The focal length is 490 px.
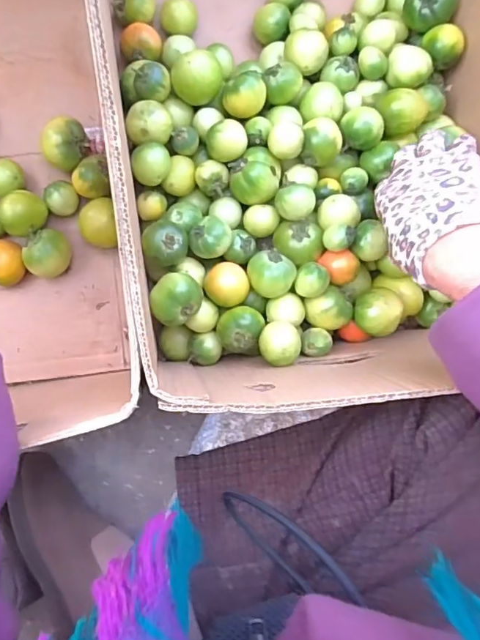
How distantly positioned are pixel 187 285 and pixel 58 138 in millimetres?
200

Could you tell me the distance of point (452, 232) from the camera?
33.5 cm

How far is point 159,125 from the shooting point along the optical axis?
42.6 cm

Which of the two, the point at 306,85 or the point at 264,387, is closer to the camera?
the point at 264,387

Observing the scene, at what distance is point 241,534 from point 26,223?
336mm

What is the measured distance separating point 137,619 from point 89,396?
0.885 ft

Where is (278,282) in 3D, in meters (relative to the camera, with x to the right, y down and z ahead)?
(0.031, -0.035, 0.437)

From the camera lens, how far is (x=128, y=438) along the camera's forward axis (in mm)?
507

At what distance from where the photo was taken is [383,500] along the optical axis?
1.251 ft

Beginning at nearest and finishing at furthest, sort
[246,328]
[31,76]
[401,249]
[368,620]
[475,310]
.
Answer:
[368,620] → [475,310] → [401,249] → [246,328] → [31,76]

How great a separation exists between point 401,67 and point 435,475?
36.5cm

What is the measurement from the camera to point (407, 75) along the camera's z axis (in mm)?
474

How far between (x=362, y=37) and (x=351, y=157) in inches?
4.62

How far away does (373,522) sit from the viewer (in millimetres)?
380

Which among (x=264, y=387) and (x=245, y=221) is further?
(x=245, y=221)

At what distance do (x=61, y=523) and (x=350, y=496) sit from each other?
0.832 feet

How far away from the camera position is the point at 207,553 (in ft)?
1.282

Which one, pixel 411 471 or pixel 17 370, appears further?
pixel 17 370

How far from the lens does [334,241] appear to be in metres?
0.442

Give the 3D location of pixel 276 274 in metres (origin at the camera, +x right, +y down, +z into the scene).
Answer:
(0.030, -0.041, 0.436)

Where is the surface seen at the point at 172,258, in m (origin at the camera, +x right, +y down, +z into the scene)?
(-0.062, -0.055, 0.428)

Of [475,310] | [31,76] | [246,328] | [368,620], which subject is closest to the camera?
[368,620]

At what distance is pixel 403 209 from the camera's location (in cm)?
37.3
